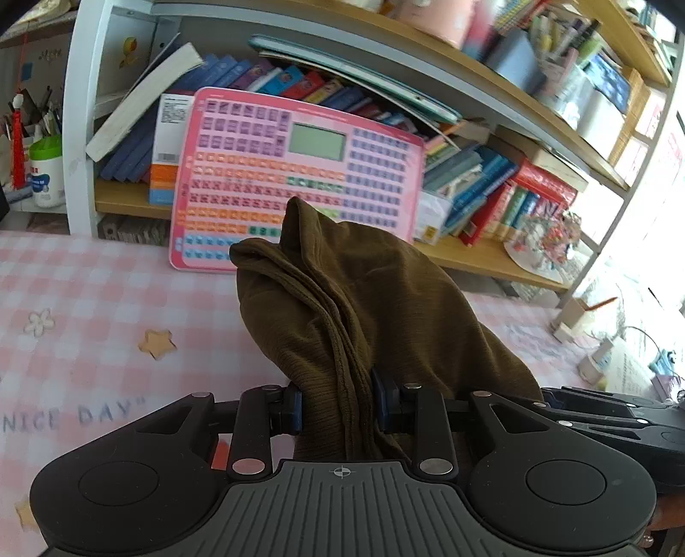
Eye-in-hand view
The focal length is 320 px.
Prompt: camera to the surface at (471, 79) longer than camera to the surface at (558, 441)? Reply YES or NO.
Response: YES.

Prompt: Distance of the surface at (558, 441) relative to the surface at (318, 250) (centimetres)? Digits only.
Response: 13.9

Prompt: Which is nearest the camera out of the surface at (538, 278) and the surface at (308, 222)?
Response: surface at (308, 222)

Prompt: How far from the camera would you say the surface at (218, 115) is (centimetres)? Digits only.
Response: 29.5

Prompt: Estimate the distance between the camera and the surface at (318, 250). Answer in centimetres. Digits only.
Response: 16.6

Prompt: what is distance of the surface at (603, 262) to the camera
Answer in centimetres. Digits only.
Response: 54.2

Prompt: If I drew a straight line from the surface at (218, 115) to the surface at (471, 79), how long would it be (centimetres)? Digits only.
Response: 34.7

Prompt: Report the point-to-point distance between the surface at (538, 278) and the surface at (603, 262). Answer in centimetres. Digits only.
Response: 18.2

